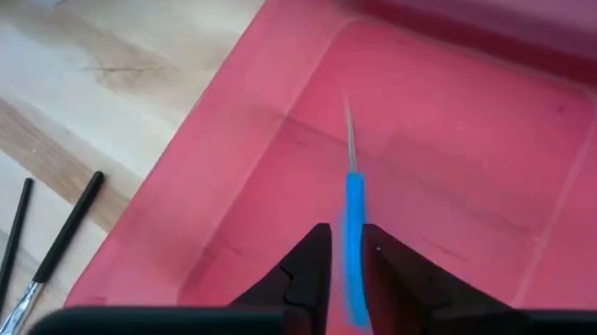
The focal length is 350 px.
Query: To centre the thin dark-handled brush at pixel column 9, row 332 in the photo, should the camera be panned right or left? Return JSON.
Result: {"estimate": "left"}
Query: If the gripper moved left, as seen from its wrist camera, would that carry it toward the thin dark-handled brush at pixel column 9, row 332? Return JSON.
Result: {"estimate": "yes"}
